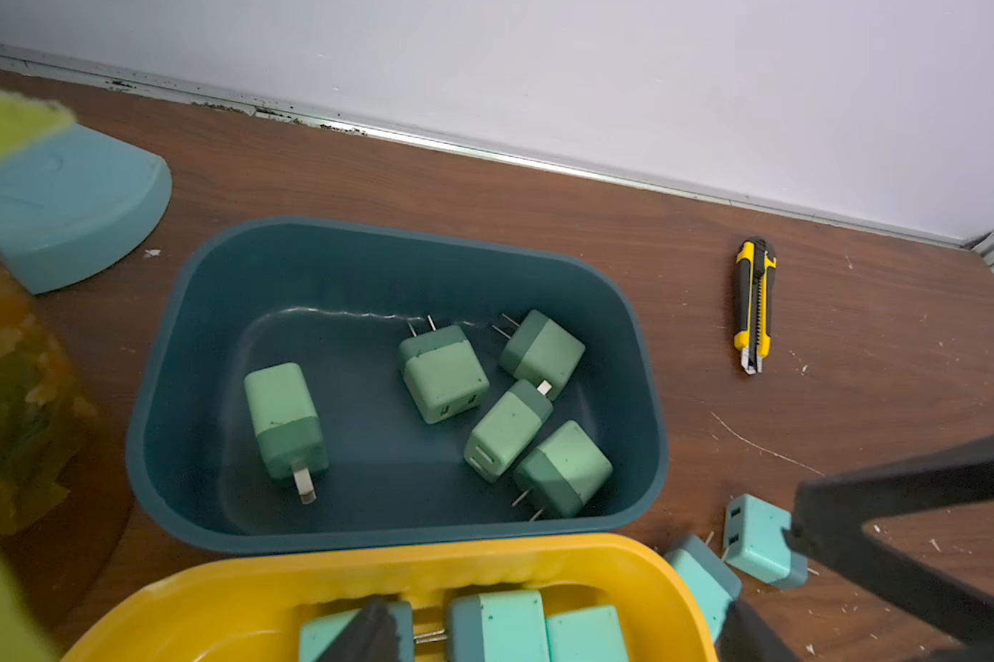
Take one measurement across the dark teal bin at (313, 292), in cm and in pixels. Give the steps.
Real size ≈ 24.6 cm
Edge pixels: (139, 395), (648, 360)
Size in the image = √((648 - 139)² + (395 - 360)²) = 510 px
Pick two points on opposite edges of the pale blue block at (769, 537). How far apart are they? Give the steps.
Real size ≈ 4.4 cm
Edge pixels: (753, 575), (782, 508)
Size in the image = √((782 - 753)² + (575 - 508)²) = 73 px
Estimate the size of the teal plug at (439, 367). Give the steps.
Real size ≈ 5.0 cm
Edge pixels: (423, 333), (461, 412)
Size in the image = √((461 - 423)² + (412 - 333)²) = 88 px
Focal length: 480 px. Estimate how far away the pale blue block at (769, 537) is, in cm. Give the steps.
Depth = focal length · real size / size in the image = 480 · 4.4 / 73 = 28.9 cm
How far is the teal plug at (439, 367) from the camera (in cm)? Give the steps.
Depth = focal length · real size / size in the image = 480 · 5.0 / 88 = 27.3 cm
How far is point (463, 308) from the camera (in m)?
0.337
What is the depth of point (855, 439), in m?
0.418
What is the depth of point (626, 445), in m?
0.292
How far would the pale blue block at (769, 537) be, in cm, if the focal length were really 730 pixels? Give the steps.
Depth = focal length · real size / size in the image = 730 · 4.4 / 73 = 44.0 cm
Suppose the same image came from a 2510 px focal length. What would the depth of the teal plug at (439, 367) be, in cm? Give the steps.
Depth = focal length · real size / size in the image = 2510 · 5.0 / 88 = 142.6 cm
